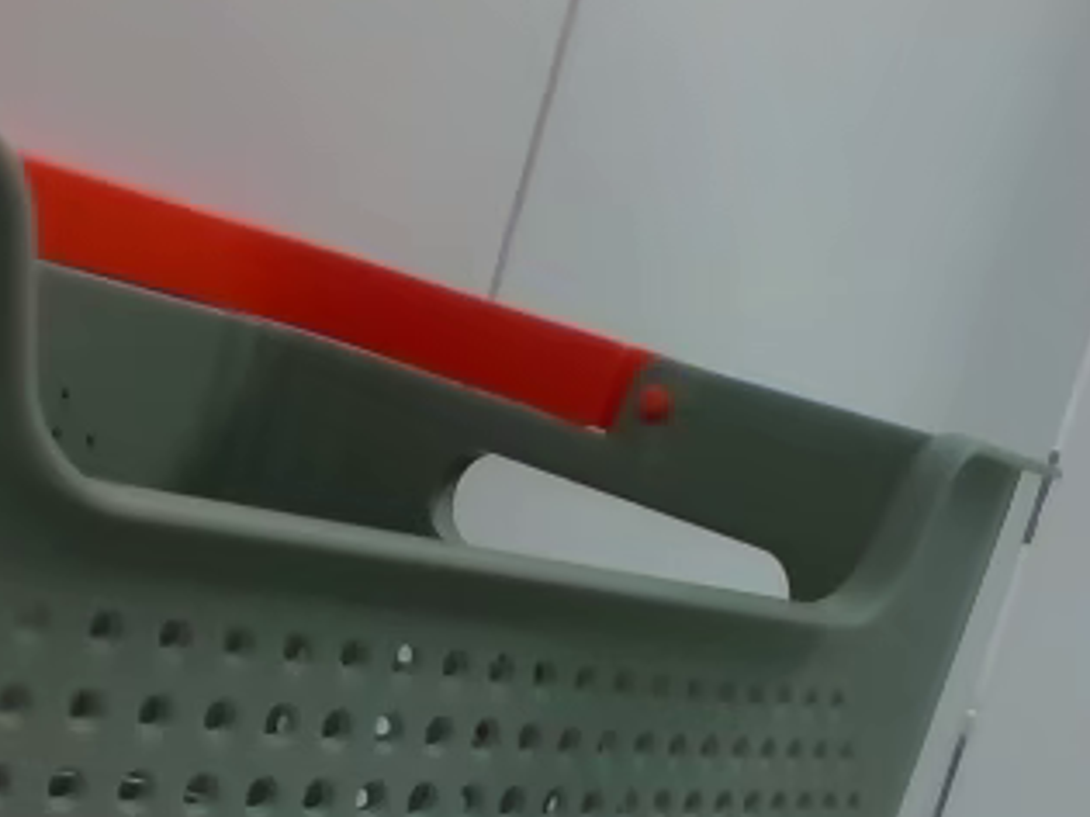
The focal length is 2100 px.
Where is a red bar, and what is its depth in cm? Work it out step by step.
Pixel: (340, 302)
Opposite edges: (315, 334), (340, 254)
Size in pixels = √((340 - 315)² + (334 - 254)²) = 84 px
True size ≈ 2.2 cm
Depth = focal length · true size / size in pixels = 2100 · 2.2 / 84 = 55.0 cm
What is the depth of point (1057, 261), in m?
0.890
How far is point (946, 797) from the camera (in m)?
0.974
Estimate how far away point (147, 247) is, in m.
0.534
